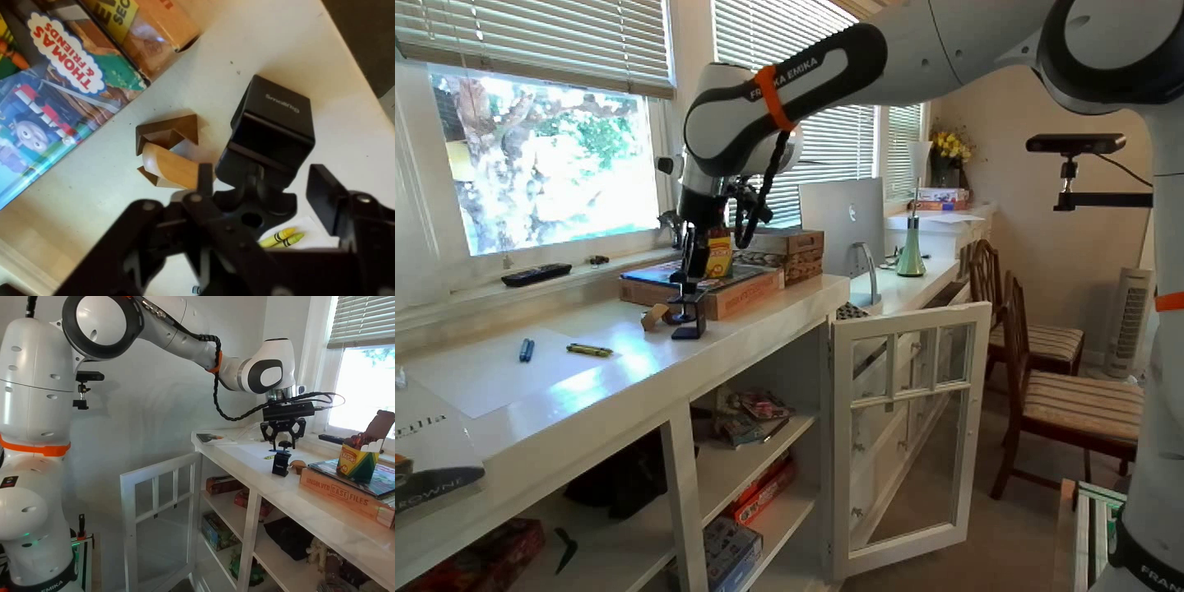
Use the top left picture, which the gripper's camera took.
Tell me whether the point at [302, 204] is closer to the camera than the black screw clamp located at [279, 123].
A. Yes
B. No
B
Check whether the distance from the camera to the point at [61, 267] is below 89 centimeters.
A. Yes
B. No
A
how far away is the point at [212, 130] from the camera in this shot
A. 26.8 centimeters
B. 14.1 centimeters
A
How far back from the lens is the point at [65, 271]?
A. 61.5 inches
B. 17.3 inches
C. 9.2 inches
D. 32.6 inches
B
